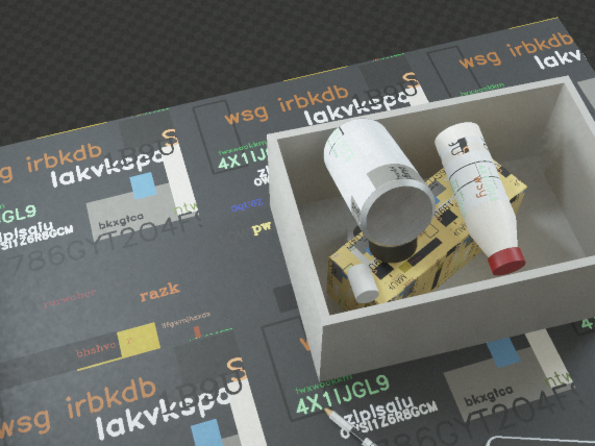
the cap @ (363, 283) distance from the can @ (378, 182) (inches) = 4
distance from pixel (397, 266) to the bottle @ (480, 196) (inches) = 4
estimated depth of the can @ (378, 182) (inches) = 27
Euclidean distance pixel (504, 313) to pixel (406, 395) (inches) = 5
